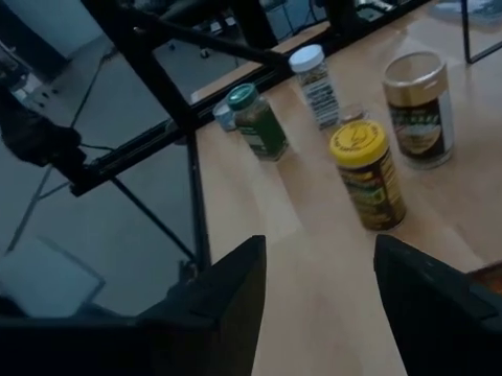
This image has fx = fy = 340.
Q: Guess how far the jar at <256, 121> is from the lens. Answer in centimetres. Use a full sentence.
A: From the lens, the jar at <256, 121> is about 45.3 cm away.
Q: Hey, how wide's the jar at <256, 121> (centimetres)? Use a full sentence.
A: To fit around the jar at <256, 121>, the fingers should spread 5.1 cm.
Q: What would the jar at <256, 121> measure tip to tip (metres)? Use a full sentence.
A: Based on the photo, the length of the jar at <256, 121> is estimated at 0.114 m.
